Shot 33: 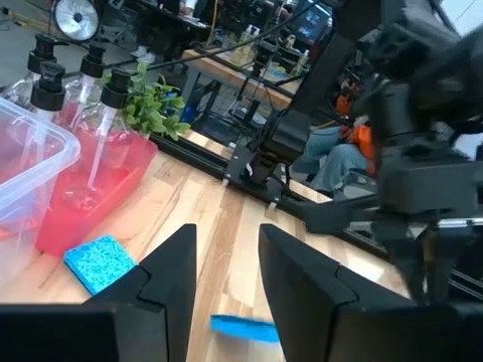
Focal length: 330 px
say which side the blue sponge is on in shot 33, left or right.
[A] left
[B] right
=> A
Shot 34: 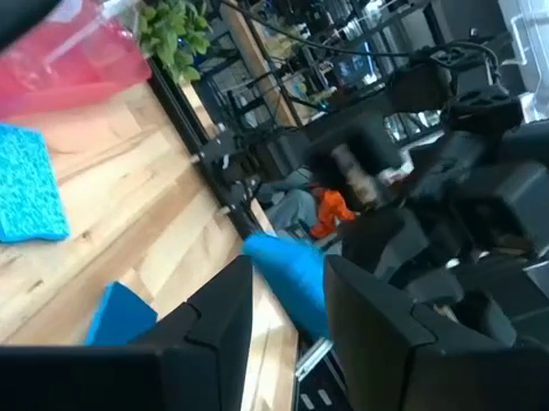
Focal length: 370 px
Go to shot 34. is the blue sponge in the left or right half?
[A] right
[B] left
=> B
